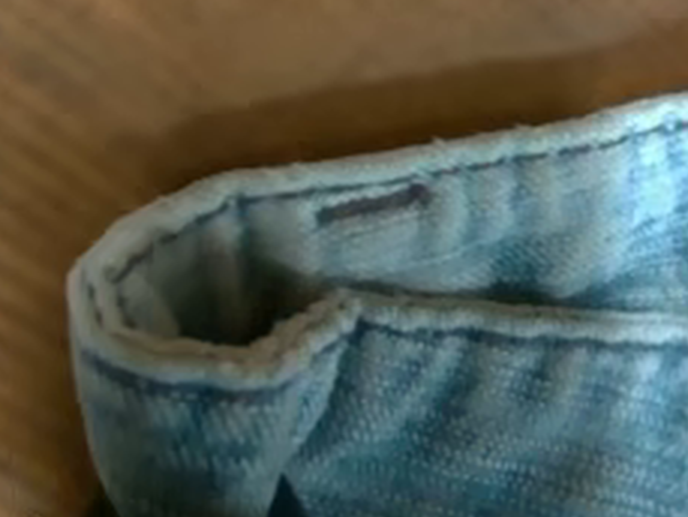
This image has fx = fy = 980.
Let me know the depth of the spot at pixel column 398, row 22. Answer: 9.7 centimeters
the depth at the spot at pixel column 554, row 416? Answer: 10.9 centimeters
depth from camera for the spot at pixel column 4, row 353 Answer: 9.3 centimeters
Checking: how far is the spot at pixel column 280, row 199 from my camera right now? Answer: 9.2 centimeters
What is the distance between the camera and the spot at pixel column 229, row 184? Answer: 9.1 centimeters
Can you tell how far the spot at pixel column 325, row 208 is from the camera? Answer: 9.4 centimeters
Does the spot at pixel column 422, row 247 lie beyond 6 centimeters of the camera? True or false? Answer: True
